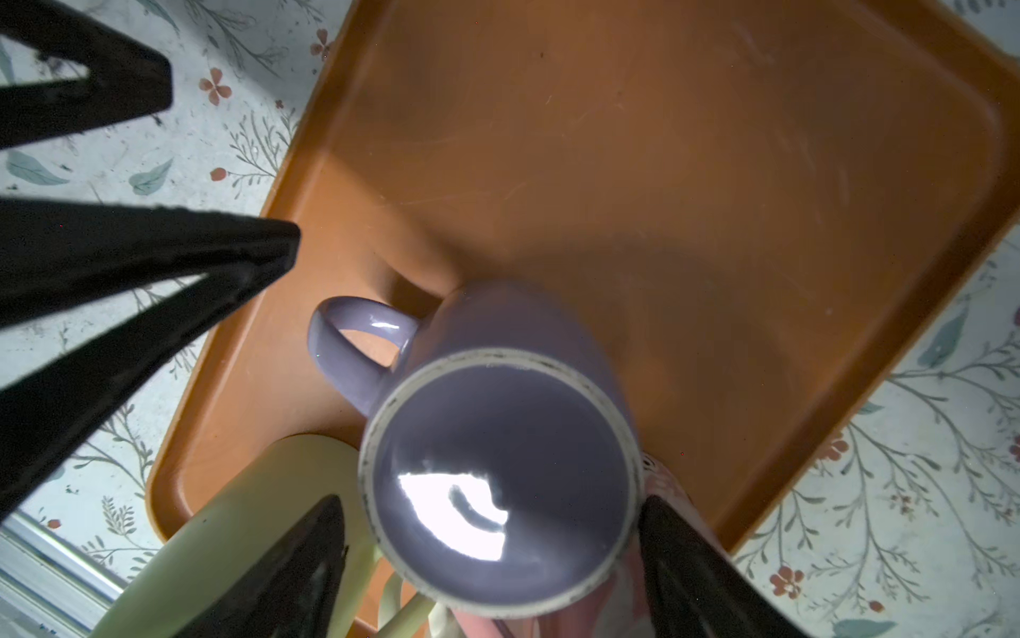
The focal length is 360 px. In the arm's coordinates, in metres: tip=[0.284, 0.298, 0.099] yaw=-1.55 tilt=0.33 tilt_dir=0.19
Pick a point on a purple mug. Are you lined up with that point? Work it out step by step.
Purple mug: pixel (497, 469)
Where the gripper would land: (487, 515)
Offset right in the image ≈ 0.002 m
Offset up in the image ≈ 0.013 m
Image right, in the arm's axes = (cos(yaw), sin(yaw)) = (cos(-1.55), sin(-1.55)) = (0.021, -1.000)
Image up, in the arm's axes = (-sin(yaw), cos(yaw)) = (1.000, 0.021)
Move = offset right × image right + offset up × image up = 0.002 × (0.021, -1.000) + 0.013 × (1.000, 0.021) = (0.013, -0.002) m
Target = tip + move = (0.284, 0.298) + (0.013, -0.002) = (0.297, 0.296) m
Distance to move = √(0.013² + (-0.002)²) = 0.013 m
Lined up (within 0.02 m)? 0.013 < 0.02, so yes
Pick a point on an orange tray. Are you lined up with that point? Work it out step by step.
Orange tray: pixel (662, 165)
Where the gripper would land: (487, 515)
Offset right in the image ≈ 0.072 m
Offset up in the image ≈ 0.100 m
Image right, in the arm's axes = (cos(yaw), sin(yaw)) = (cos(-1.55), sin(-1.55)) = (0.021, -1.000)
Image up, in the arm's axes = (-sin(yaw), cos(yaw)) = (1.000, 0.021)
Move = offset right × image right + offset up × image up = 0.072 × (0.021, -1.000) + 0.100 × (1.000, 0.021) = (0.102, -0.070) m
Target = tip + move = (0.284, 0.298) + (0.102, -0.070) = (0.386, 0.228) m
Distance to move = √(0.102² + (-0.070)²) = 0.124 m
Lined up (within 0.02 m)? 0.124 ≥ 0.02, so no
